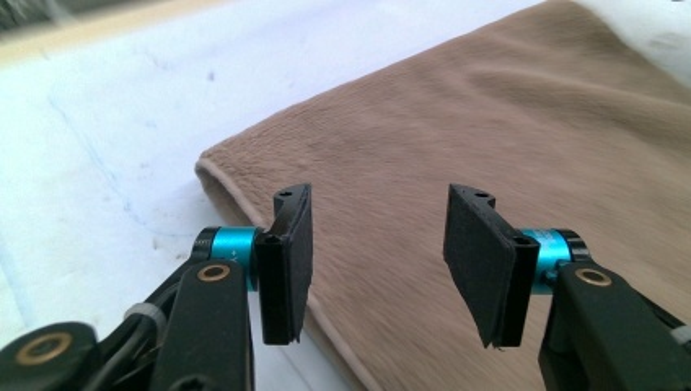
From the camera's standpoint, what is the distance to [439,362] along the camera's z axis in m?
0.147

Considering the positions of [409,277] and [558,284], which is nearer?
[558,284]

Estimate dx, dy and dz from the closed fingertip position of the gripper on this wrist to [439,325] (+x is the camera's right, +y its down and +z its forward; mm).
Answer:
(32, 50, 43)

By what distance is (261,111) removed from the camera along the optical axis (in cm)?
23.1

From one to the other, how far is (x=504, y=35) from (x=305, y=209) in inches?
11.49

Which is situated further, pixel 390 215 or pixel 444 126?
pixel 444 126

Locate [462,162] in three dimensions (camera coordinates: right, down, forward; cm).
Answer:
(7.1, -2.1, 21.6)

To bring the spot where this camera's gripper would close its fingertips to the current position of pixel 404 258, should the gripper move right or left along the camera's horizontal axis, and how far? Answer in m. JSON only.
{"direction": "right", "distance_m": 0.020}

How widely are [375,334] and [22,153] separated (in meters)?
0.215

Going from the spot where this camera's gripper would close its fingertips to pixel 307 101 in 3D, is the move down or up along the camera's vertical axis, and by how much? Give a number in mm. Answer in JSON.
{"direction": "up", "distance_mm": 68}

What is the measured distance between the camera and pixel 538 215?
7.75 inches

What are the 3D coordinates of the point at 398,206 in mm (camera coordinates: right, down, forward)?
(29, 6, 194)

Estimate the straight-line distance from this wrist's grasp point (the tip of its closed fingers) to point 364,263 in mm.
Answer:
63

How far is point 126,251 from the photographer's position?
165 mm

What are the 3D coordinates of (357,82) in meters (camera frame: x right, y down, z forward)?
(0.008, -0.079, 0.245)

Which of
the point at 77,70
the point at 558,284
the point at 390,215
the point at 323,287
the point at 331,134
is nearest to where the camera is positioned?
the point at 558,284

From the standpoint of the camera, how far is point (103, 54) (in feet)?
0.842

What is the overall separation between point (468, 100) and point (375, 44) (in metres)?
0.095

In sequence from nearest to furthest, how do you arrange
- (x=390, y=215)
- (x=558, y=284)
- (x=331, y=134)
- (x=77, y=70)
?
(x=558, y=284), (x=390, y=215), (x=331, y=134), (x=77, y=70)

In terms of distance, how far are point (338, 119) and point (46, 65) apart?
0.686 feet

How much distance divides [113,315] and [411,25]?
1.015 feet

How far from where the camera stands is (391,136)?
222mm

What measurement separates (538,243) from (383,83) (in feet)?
0.646

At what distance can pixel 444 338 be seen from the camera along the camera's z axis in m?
0.153

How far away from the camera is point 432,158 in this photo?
8.45 inches

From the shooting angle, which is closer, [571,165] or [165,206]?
[165,206]

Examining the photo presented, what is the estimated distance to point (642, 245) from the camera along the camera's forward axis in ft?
0.626
